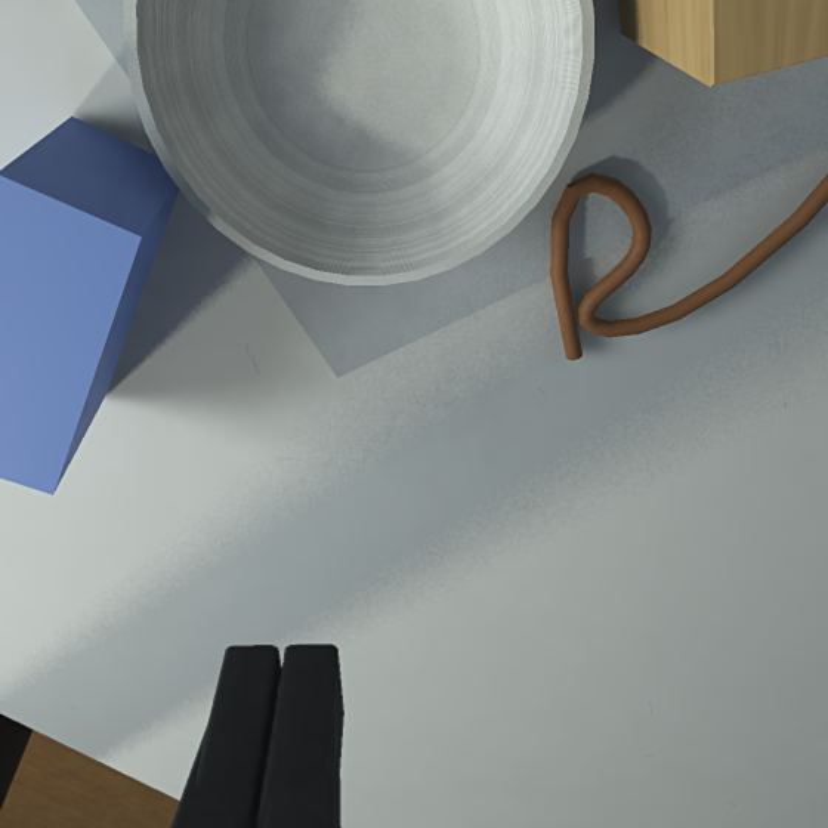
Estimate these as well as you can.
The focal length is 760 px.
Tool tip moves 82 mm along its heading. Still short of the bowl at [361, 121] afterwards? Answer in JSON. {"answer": true}
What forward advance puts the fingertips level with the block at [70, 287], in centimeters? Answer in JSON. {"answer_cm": 11.3}
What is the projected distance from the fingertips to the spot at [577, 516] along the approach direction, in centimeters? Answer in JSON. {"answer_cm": 17.5}
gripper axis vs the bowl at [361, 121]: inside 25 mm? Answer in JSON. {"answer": false}
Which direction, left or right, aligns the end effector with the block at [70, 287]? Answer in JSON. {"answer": "left"}
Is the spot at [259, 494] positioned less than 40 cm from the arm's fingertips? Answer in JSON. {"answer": true}
